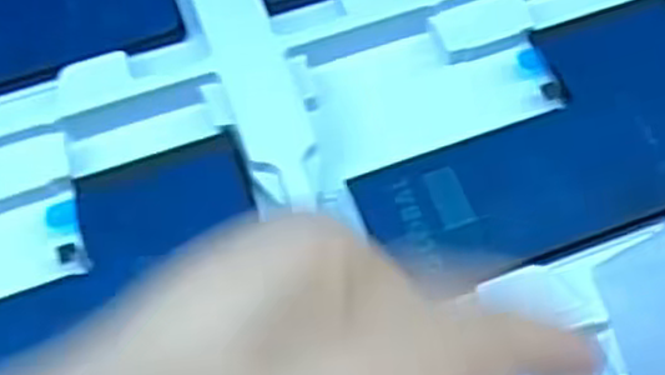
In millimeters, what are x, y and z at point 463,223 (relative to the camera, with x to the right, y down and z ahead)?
(33, 9, 234)

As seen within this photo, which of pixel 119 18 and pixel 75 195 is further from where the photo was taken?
pixel 119 18

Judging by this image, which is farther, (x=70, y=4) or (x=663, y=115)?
(x=70, y=4)

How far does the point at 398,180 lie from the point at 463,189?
17mm

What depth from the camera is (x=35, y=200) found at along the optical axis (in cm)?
24.7

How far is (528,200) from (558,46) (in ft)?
0.172

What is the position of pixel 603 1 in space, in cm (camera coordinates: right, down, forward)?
(8.0, -5.5, 26.7)

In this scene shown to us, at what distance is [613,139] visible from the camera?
24.3 centimetres

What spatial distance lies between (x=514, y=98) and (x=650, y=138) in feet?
0.126

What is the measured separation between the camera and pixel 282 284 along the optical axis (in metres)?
0.123

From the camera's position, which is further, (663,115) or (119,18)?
(119,18)

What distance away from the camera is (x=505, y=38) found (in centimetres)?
26.2

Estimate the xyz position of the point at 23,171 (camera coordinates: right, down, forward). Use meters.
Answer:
(-0.080, -0.004, 0.248)

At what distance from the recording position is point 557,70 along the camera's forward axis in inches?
10.12

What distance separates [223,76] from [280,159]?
3.1 cm

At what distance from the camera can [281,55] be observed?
0.257m

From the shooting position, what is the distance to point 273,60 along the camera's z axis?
0.256 metres

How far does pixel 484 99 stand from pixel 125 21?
0.354 feet

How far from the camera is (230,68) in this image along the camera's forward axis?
25.4cm

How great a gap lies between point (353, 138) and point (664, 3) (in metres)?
0.102

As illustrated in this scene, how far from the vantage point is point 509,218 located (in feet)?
0.769
